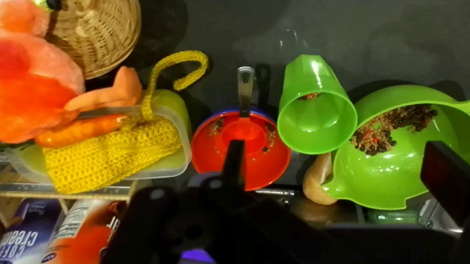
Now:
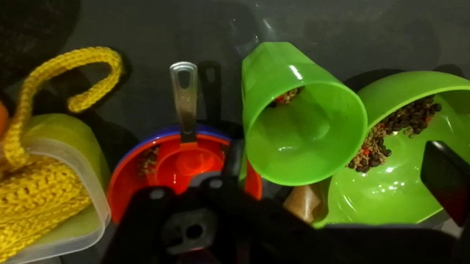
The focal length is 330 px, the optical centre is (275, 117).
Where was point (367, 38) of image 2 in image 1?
[379, 57]
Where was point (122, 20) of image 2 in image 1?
[211, 35]
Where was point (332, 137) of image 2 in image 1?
[337, 126]
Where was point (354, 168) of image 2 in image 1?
[364, 151]
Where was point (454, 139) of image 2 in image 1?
[446, 139]
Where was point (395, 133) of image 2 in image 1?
[400, 128]
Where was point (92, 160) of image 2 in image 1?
[184, 122]
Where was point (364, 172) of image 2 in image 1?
[371, 155]
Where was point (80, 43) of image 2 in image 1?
[184, 47]
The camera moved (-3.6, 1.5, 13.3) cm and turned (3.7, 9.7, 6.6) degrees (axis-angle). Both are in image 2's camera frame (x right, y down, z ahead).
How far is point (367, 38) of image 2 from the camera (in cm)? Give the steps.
Match in image 1: (379, 57)
Lens distortion: small
Without the rotation = (379, 57) rotated by (-3.7, -9.7, -6.6) degrees = (314, 73)
Parallax in x = 314 - 367 = -53 px
Pixels from centre = 314 - 275 = 39 px
Depth = (focal length × move right - pixels from centre × move ahead) / parallax = (330 × (-3.6) - 39 × 13.3) / (-53) = (-1188 - 518.7) / (-53) = -1706.7 / (-53) = 32.2 cm
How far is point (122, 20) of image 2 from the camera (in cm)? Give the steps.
Match in image 1: (211, 35)
Lens distortion: small
Without the rotation = (211, 35) rotated by (-3.7, -9.7, -6.6) degrees = (144, 65)
Parallax in y = 65 - 20 = 45 px
Pixels from centre = 65 - 117 = -52 px
Depth = (focal length × move down - pixels from centre × move ahead) / parallax = (330 × 1.5 - (-52) × 13.3) / 45 = (495 - (-691.6)) / 45 = 1186.6 / 45 = 26.4 cm
